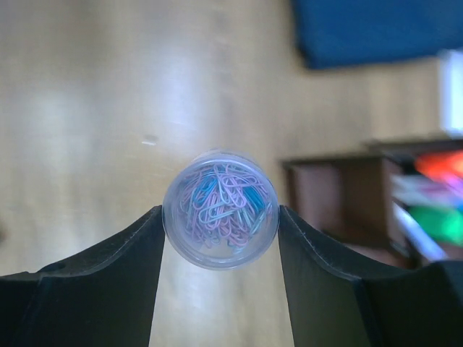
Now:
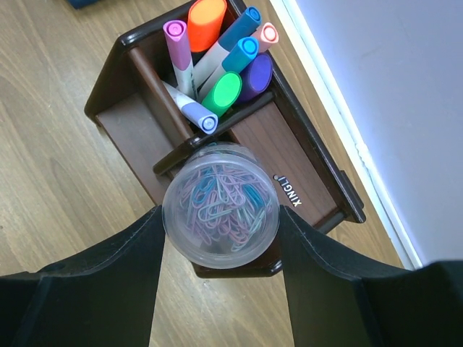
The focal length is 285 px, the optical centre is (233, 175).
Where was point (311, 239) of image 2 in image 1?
on the gripper
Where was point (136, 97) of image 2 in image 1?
[326, 165]
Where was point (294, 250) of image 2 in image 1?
on the gripper
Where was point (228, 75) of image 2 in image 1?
[456, 216]
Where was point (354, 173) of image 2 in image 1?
hidden
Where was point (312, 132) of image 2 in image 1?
out of view
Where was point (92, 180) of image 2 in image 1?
hidden
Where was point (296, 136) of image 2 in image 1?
out of view
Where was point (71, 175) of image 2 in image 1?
hidden
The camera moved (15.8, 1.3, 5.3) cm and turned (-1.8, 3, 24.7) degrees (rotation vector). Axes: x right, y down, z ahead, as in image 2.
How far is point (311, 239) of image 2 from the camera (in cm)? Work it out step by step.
Same point in image 1: it moves with the camera, so can't triangulate
Depth ≈ 9.5 cm
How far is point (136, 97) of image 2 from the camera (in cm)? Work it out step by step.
Same point in image 1: (326, 165)
Lens distortion: small
Corrected for the turn = (326, 165) rotated by (1.8, -3, -24.7) degrees = (296, 122)
Disparity in x = 296 - 136 = 160 px
Pixels from centre = 296 - 233 = 63 px
Depth = (focal length · move right - pixels from centre · move ahead) / disparity = (285 · 15.8 - 63 · 5.3) / 160 = (4503 - 333.9) / 160 = 4169.1 / 160 = 26.1 cm
